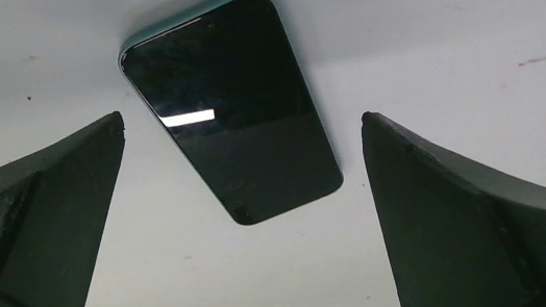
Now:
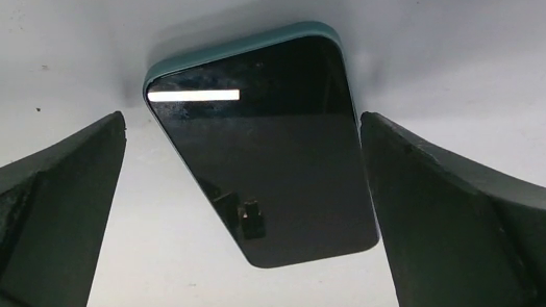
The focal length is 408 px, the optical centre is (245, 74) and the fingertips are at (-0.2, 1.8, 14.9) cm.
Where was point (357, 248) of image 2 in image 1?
[328, 190]
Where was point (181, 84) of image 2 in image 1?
[150, 52]
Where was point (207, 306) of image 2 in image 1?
[206, 279]
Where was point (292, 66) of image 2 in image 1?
[237, 23]
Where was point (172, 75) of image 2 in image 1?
[142, 44]
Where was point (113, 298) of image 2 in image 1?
[113, 277]
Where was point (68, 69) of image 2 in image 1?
[52, 57]
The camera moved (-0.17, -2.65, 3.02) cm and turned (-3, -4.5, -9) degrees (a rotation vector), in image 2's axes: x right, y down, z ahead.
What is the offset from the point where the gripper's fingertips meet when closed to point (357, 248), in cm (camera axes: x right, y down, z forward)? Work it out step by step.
Match in image 1: (328, 190)
Lens distortion: small
With the camera's turn undone = (328, 190) rotated by (3, 4.5, 9) degrees = (343, 183)
Shift in y = 183 - 248 = -65 px
Pixels from centre = 183 - 74 = 109 px
Depth = (focal length · move down - pixels from centre · move ahead) / shift = (408 · (-2.65) - 109 · 3.02) / (-65) = (-1081.2 - 329.18) / (-65) = -1410.38 / (-65) = 21.7 cm
Right of the camera = (x - centre x) · depth / focal length = (357 - 245) · 21.7 / 408 = 6.0 cm
Down from the camera = (y - centre y) · depth / focal length = (248 - 74) · 21.7 / 408 = 9.3 cm
Offset = (right, down, depth) - fingertips = (6.0, 9.3, 21.7) - (-0.2, 1.8, 14.9) = (6.2, 7.5, 6.8) cm
If I closed now, would that point be between the fingertips? no
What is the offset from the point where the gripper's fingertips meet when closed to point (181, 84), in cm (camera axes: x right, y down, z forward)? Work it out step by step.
Match in image 1: (150, 52)
Lens distortion: small
With the camera's turn undone = (150, 52) rotated by (3, 4.5, 9) degrees = (189, 19)
Shift in y = 19 - 84 = -65 px
Pixels from centre = 19 - 74 = -55 px
Depth = (focal length · move down - pixels from centre · move ahead) / shift = (408 · (-2.65) - (-55) · 3.02) / (-65) = (-1081.2 - (-166.1)) / (-65) = -915.1 / (-65) = 14.1 cm
Right of the camera = (x - centre x) · depth / focal length = (181 - 245) · 14.1 / 408 = -2.2 cm
Down from the camera = (y - centre y) · depth / focal length = (84 - 74) · 14.1 / 408 = 0.3 cm
Offset = (right, down, depth) - fingertips = (-2.2, 0.3, 14.1) - (-0.2, 1.8, 14.9) = (-2.0, -1.5, -0.8) cm
If I closed now, would that point be between the fingertips? maybe
